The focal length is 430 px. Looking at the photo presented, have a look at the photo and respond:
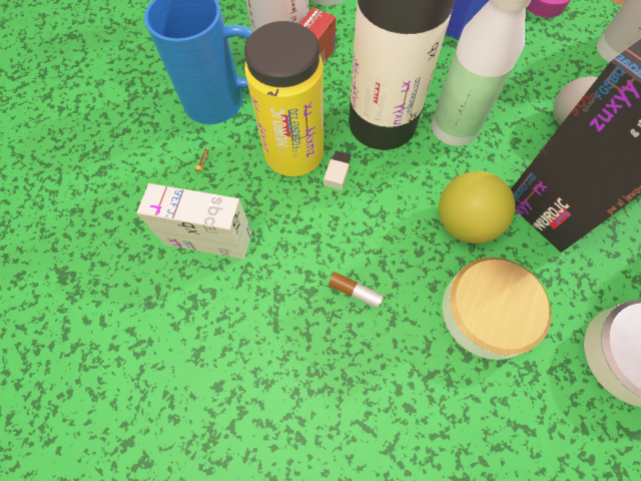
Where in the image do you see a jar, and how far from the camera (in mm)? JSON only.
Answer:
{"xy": [286, 95], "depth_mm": 338}

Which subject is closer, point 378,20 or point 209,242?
point 378,20

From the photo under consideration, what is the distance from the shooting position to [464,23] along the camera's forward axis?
19.91 inches

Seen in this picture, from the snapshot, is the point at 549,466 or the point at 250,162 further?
the point at 250,162

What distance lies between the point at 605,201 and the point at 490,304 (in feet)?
0.391

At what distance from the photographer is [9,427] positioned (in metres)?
0.360

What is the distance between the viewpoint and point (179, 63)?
0.401m

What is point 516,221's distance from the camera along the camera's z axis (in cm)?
42.9

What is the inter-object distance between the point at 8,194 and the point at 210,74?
24.9 cm

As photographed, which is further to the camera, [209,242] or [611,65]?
[209,242]

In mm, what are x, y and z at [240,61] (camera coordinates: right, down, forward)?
(-96, -215, 518)

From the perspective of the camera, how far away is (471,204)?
1.210ft

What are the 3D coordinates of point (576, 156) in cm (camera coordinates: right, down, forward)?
(20.0, -6.5, 33.6)

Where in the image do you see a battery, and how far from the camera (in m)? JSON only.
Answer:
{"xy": [356, 290], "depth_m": 0.389}

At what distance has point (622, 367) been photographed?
33.9cm

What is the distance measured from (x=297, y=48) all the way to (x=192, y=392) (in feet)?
0.970

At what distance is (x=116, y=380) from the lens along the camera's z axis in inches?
14.73

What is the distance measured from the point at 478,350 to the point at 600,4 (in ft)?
1.608

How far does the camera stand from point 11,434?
35.8cm

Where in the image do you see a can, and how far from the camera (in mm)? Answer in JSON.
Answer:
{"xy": [497, 309], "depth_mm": 359}

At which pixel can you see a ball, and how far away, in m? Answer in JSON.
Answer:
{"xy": [477, 206], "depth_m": 0.367}
